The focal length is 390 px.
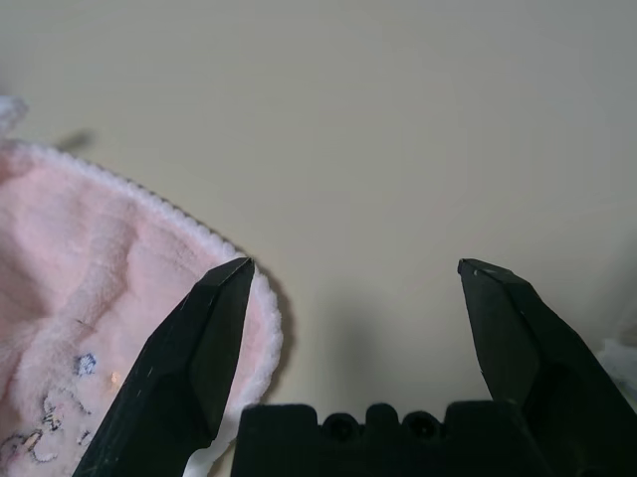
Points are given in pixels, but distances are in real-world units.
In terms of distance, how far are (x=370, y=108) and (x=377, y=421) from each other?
0.21 metres

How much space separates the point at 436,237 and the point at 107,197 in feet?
0.62

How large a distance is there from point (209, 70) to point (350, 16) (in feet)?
0.36

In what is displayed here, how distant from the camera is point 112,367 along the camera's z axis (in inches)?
7.50

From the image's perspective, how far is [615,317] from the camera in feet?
0.56

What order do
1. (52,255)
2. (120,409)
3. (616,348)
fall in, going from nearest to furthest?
(120,409)
(616,348)
(52,255)

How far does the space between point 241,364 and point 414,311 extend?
3.36 inches

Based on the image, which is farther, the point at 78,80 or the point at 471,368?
the point at 78,80

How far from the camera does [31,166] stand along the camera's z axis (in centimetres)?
25.1

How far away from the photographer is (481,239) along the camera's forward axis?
0.639 ft

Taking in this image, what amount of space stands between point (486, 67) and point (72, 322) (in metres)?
0.28

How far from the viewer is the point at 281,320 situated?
0.629 feet

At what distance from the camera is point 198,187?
23.3cm

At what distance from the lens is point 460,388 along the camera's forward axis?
168mm

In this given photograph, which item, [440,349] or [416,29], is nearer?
[440,349]

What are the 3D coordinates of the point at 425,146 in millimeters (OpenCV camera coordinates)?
(64, -52, 223)

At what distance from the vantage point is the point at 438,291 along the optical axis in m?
0.19

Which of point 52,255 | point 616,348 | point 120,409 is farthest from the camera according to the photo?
point 52,255

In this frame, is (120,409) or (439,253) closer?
(120,409)

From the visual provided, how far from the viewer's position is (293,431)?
2.37 inches

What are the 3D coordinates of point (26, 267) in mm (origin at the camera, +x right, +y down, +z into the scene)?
(-161, 17, 217)

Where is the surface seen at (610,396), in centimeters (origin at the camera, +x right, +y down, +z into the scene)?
(5.2, 2.8, 6.8)

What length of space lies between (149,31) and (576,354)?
0.35 meters
